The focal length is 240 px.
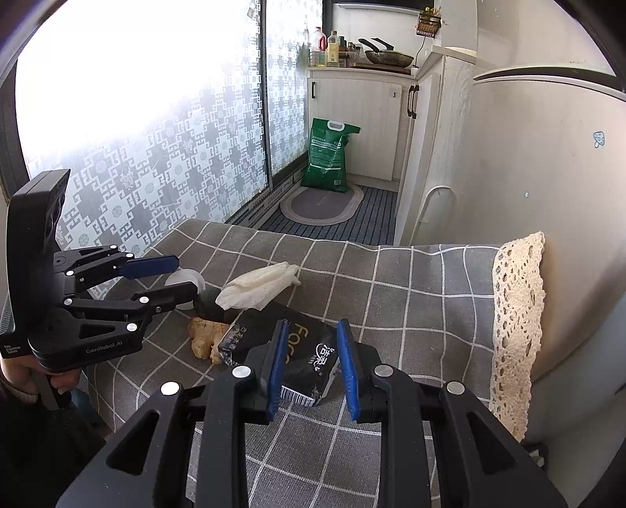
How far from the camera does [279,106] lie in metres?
1.013

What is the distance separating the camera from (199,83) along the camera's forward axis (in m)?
0.498

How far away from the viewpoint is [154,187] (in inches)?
19.76

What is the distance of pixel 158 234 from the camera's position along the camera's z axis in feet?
1.836

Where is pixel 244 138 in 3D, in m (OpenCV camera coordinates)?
(-0.261, -0.481, 0.809)

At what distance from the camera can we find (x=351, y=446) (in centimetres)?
10.9

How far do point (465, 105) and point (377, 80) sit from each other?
93.6 centimetres

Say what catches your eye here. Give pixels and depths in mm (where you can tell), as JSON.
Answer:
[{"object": "black pack", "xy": [309, 358], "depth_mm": 140}, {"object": "tissue", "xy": [262, 287], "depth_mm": 155}, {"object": "patterned window", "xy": [137, 137]}]

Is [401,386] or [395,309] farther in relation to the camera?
[395,309]

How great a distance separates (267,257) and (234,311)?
0.068 meters

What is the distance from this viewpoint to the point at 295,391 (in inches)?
4.87

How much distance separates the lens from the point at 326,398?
13.9 centimetres

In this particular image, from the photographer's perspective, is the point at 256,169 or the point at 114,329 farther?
the point at 256,169

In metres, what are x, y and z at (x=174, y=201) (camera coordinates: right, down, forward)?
(-0.392, -0.179, 0.588)

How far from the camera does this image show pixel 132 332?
0.355 ft

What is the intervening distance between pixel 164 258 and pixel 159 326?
0.061 metres

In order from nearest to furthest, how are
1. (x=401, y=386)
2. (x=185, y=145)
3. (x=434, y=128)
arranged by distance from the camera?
(x=401, y=386) < (x=434, y=128) < (x=185, y=145)

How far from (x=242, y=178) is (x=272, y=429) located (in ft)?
3.006
